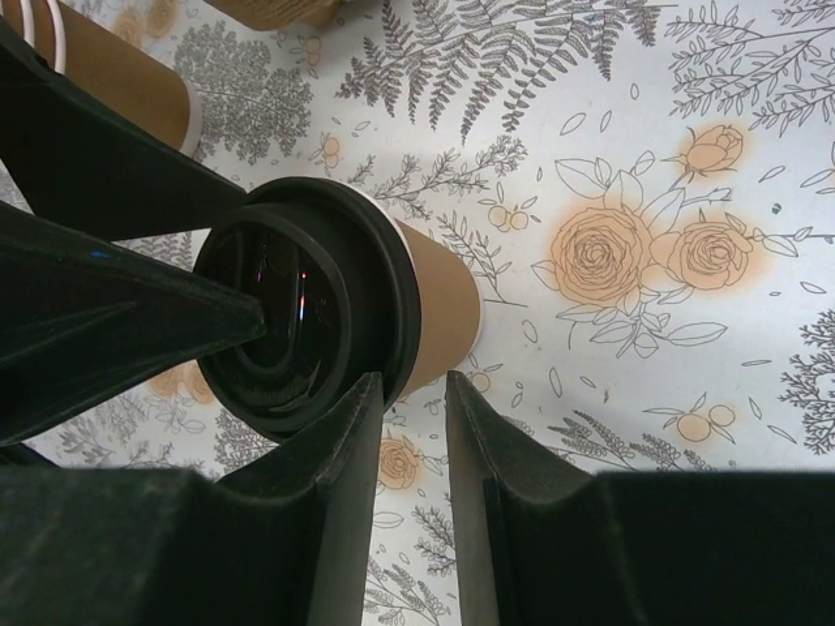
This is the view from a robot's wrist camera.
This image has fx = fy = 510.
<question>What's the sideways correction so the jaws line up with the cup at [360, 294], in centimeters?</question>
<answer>1.5cm to the left to line up with the cup at [360, 294].</answer>
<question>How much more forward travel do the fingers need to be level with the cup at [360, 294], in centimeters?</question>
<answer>1.6cm or so.</answer>
